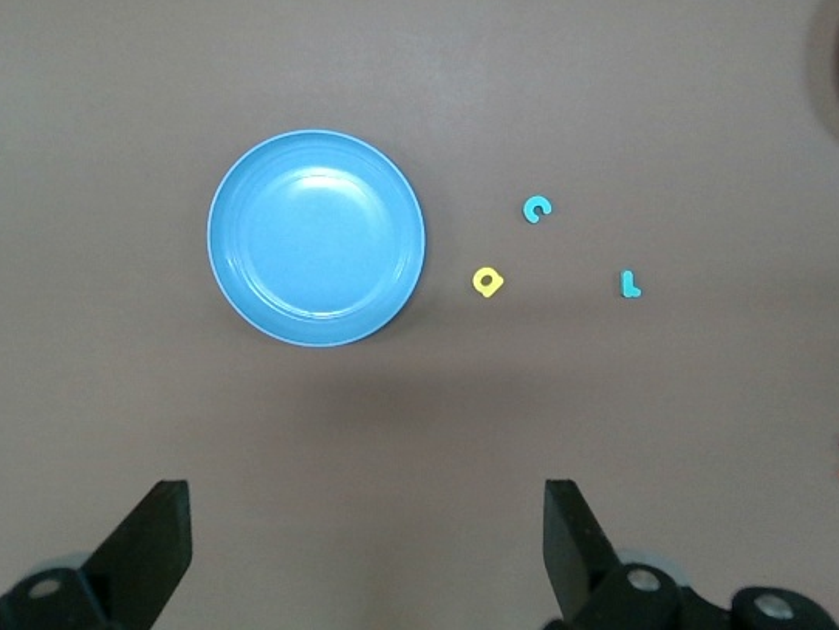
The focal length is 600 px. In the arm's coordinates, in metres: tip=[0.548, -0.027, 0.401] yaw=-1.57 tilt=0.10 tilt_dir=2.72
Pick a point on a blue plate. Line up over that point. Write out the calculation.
Blue plate: pixel (315, 231)
Spot straight below the gripper: (413, 258)
Error right in the image ≈ -0.092 m
Error up in the image ≈ 0.024 m
Image right, in the arm's axes = (cos(yaw), sin(yaw)) = (cos(-1.57), sin(-1.57)) = (0.001, -1.000)
Image up, in the arm's axes = (-sin(yaw), cos(yaw)) = (1.000, 0.001)
Move = error right × image right + error up × image up = -0.092 × (0.001, -1.000) + 0.024 × (1.000, 0.001) = (0.024, 0.092) m
Target = tip + move = (0.548, -0.027) + (0.024, 0.092) = (0.572, 0.065) m
Distance to move = √(0.024² + 0.092²) = 0.095 m
Lined up already (within 0.02 m)? 0.095 ≥ 0.02, so no
